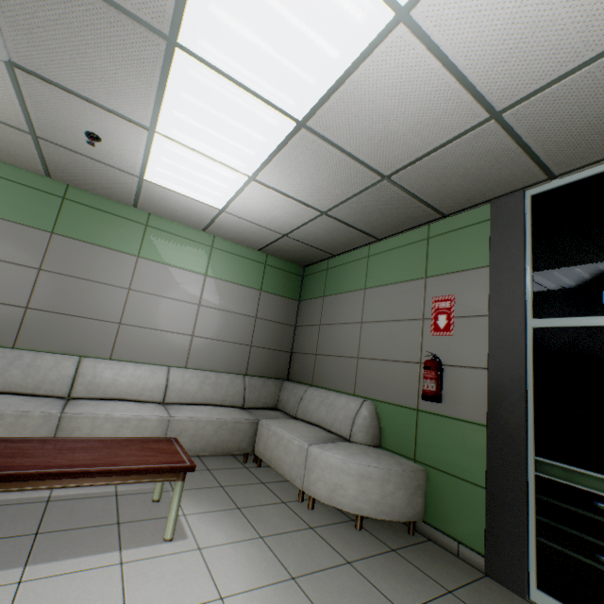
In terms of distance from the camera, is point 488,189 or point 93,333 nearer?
point 488,189

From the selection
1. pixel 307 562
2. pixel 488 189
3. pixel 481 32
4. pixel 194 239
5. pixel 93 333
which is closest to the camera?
pixel 481 32

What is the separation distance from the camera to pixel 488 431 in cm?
262

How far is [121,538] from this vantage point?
2184 millimetres

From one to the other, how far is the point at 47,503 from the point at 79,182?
11.8ft

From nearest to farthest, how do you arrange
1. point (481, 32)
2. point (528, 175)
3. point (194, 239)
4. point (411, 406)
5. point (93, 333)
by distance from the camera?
point (481, 32), point (528, 175), point (411, 406), point (93, 333), point (194, 239)

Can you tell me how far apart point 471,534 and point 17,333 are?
522 cm

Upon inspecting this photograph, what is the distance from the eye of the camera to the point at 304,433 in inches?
141

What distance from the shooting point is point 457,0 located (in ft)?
5.00

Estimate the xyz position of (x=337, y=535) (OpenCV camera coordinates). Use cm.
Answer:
(31, 204, 264)

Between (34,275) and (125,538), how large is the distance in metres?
3.30

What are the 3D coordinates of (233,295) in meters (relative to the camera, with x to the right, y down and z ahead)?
(-1.16, -0.10, 5.14)

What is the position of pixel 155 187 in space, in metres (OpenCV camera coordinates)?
(-1.83, -1.43, 3.77)

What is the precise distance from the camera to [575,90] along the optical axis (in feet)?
6.15

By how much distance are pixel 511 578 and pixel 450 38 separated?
12.0 ft

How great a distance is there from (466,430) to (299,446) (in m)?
1.68

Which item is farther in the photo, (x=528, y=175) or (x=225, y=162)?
(x=225, y=162)

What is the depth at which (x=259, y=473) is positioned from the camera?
382cm

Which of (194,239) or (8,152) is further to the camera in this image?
(194,239)

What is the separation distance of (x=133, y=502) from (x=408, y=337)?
10.5 feet

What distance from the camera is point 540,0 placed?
148 centimetres

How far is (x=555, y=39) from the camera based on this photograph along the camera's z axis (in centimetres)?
163

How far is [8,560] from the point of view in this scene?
6.01 feet
